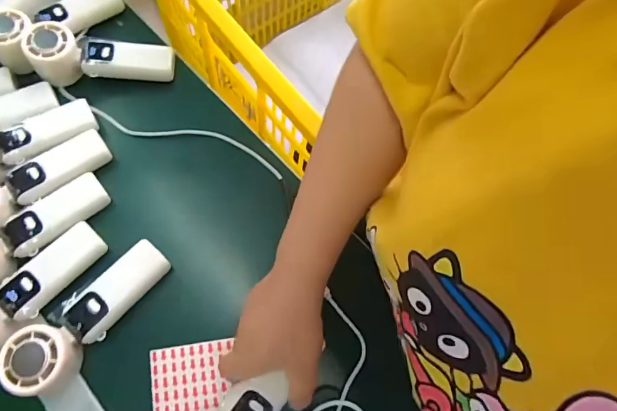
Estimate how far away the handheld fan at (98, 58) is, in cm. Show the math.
Edge pixels: (20, 46), (173, 79)
True span ~ 18.8 cm
Span in the image = sqrt((173 - 20)**2 + (79 - 46)**2) = 157 px
Focal length ~ 410 px
Depth = focal length * true span / span in the image = 410 * 18.8 / 157 = 49.1 cm
